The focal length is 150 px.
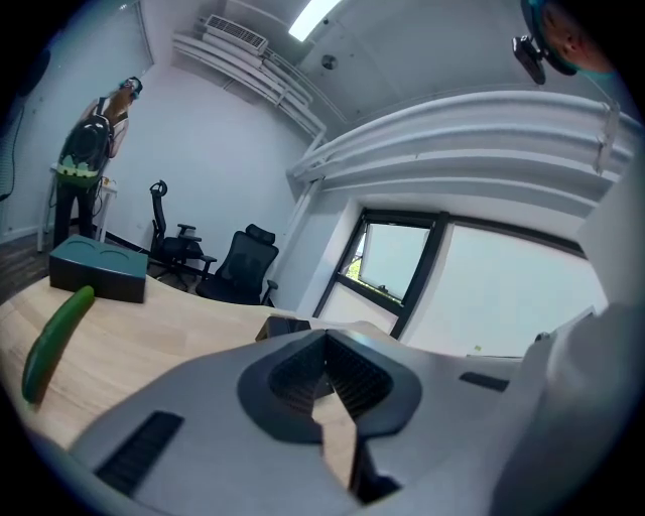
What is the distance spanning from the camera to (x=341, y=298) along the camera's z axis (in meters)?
1.58

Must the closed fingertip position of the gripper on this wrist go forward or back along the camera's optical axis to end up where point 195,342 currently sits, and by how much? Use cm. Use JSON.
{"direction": "forward", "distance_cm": 12.1}

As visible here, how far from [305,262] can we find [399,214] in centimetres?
111.9

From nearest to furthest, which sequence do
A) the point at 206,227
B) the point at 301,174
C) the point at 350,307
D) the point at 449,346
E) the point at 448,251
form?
the point at 449,346 < the point at 448,251 < the point at 350,307 < the point at 206,227 < the point at 301,174

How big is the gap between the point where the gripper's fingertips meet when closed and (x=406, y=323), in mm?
1125

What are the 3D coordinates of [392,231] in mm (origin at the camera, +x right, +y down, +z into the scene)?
(743, -264, 1514)

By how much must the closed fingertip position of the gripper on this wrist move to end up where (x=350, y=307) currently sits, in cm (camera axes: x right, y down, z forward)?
(27.0, 46.1, 134.3)

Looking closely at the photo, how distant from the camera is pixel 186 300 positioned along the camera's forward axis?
1.082 ft

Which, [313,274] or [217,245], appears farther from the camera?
[217,245]

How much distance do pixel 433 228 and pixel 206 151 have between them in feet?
8.57

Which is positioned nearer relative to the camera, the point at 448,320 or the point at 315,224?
the point at 448,320

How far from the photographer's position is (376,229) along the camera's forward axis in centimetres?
169.2

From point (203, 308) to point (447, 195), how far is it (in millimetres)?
1380

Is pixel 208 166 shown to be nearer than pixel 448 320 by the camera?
No

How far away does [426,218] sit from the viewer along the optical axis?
1121 mm

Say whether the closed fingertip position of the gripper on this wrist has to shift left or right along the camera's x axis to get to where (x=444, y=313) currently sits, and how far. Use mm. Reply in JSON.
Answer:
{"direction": "right", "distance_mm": 857}

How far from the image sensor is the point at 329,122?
198.4cm

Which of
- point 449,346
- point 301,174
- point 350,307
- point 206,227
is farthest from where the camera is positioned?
point 301,174

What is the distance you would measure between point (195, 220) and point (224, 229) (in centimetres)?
39.8

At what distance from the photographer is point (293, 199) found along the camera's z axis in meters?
2.27

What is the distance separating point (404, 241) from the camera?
4.548 feet

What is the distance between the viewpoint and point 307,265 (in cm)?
168.5

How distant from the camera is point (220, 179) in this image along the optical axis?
1.62 meters

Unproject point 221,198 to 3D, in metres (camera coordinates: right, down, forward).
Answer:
(-1.306, -0.754, 1.690)

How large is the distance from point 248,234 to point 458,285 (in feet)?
6.26

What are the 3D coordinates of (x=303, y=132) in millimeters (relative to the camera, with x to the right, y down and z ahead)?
(-295, -1991, 2042)

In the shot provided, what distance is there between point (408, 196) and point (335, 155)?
96.6 centimetres
